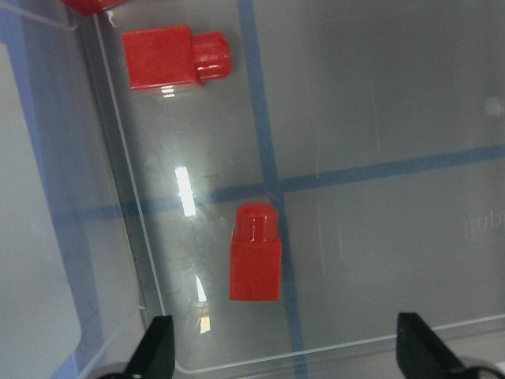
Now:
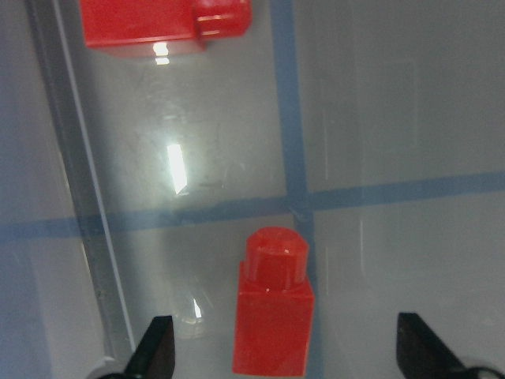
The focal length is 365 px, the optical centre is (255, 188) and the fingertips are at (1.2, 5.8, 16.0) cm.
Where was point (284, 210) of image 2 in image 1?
[262, 193]
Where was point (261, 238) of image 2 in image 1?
[245, 208]
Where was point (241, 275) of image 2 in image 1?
[233, 234]
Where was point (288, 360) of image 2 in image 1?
[265, 289]
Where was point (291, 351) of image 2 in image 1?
[267, 282]
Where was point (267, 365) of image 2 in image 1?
[251, 293]
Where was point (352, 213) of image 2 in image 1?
[312, 193]
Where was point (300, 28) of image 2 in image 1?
[266, 70]
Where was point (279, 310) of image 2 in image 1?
[258, 253]
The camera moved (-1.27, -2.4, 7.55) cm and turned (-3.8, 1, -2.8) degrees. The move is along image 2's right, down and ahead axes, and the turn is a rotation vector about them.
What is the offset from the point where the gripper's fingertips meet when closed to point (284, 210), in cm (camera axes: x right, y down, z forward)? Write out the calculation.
Match in image 1: (262, 193)
Lens distortion: small
Without the rotation = (262, 193) rotated by (3.8, -1, 2.8) degrees = (256, 169)
Parallax in y = 169 - 210 = -41 px
Pixels from centre = 169 - 188 = -19 px
Depth = (focal length · move down - pixels from centre · move ahead) / parallax = (365 · (-2.4) - (-19) · 7.55) / (-41) = (-876 - (-143.45)) / (-41) = -732.55 / (-41) = 17.9 cm
Right of the camera = (x - centre x) · depth / focal length = (284 - 255) · 17.9 / 365 = 1.4 cm
Down from the camera = (y - centre y) · depth / focal length = (210 - 188) · 17.9 / 365 = 1.1 cm
Offset = (right, down, depth) - fingertips = (1.4, 1.1, 17.9) - (1.2, 5.8, 16.0) = (0.2, -4.7, 1.9) cm
Between the fingers? no
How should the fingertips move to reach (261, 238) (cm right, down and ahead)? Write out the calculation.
Match in image 1: (245, 208)
Lens distortion: small
Without the rotation = (245, 208) rotated by (3.8, -1, 2.8) degrees = (238, 183)
Parallax in y = 183 - 238 = -55 px
Pixels from centre = 183 - 188 = -5 px
Depth = (focal length · move down - pixels from centre · move ahead) / parallax = (365 · (-2.4) - (-5) · 7.55) / (-55) = (-876 - (-37.75)) / (-55) = -838.25 / (-55) = 15.2 cm
Right of the camera = (x - centre x) · depth / focal length = (261 - 255) · 15.2 / 365 = 0.2 cm
Down from the camera = (y - centre y) · depth / focal length = (238 - 188) · 15.2 / 365 = 2.1 cm
Offset = (right, down, depth) - fingertips = (0.2, 2.1, 15.2) - (1.2, 5.8, 16.0) = (-1.0, -3.7, -0.8) cm
Between the fingers? no
